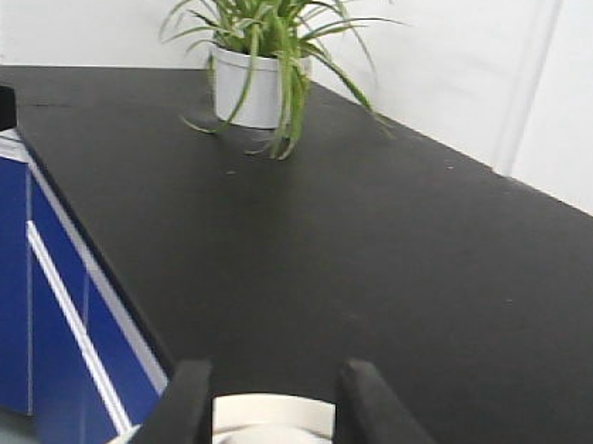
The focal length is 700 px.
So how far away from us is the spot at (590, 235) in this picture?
101.6 centimeters
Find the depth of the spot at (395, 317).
72.3 centimeters
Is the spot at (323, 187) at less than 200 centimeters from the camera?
yes
